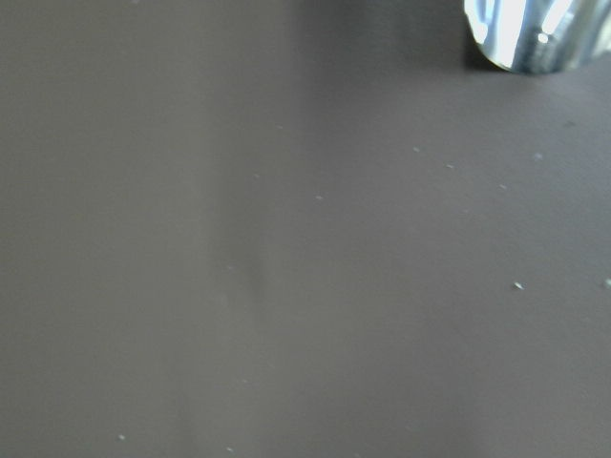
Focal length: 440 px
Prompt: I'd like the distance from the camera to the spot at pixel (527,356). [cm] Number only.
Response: 20.9

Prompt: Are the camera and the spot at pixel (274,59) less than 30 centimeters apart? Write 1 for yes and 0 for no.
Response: 1

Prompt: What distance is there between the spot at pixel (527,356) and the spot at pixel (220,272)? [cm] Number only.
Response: 16.0

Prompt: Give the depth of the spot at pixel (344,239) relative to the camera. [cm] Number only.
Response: 22.7

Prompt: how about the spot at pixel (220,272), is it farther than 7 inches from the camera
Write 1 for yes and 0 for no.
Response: 1

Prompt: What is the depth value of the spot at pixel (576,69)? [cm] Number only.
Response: 20.5

